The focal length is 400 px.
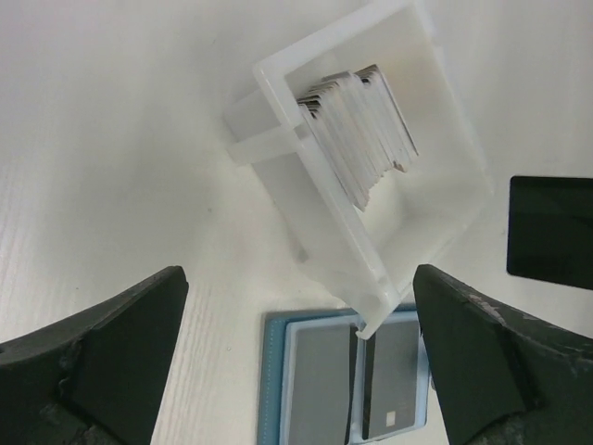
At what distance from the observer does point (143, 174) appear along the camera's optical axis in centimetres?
22.3

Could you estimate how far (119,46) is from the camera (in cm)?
21.6

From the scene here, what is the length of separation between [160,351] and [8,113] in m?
0.151

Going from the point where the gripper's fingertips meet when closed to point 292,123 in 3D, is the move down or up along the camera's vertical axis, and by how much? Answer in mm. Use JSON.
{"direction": "up", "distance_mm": 64}

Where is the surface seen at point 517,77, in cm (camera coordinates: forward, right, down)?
(40.7, 22.9, -15.0)

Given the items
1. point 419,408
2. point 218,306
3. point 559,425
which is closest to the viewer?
point 559,425

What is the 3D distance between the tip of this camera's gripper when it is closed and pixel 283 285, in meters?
0.122

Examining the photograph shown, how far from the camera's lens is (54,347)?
7.7 cm

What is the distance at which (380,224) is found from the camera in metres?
0.310

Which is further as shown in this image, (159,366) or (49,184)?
(49,184)

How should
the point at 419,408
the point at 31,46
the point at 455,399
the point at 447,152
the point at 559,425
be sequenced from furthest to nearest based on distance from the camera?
the point at 419,408, the point at 447,152, the point at 31,46, the point at 455,399, the point at 559,425

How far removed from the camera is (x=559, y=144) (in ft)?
1.478

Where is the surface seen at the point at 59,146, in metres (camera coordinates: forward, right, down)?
(0.203, -0.119, -0.038)

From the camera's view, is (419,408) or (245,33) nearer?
(245,33)

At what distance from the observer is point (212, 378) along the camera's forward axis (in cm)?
24.5

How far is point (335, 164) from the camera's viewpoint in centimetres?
19.4

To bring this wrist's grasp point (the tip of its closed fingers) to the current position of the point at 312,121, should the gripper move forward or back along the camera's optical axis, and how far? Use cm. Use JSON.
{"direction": "forward", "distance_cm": 3.8}

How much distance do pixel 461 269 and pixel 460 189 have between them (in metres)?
0.113

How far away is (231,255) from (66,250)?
8.9 cm

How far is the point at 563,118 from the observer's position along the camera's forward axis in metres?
0.457

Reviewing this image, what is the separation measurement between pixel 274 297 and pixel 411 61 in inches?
6.77

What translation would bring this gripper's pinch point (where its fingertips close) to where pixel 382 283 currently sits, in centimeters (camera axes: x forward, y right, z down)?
(6.2, 4.4, 1.3)

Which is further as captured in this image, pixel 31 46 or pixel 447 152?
pixel 447 152

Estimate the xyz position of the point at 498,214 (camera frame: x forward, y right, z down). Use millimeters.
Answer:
(392, 200, -8)

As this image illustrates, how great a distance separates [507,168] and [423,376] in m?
0.225

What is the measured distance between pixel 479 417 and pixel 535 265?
5.10 inches

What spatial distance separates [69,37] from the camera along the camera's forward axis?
0.205m
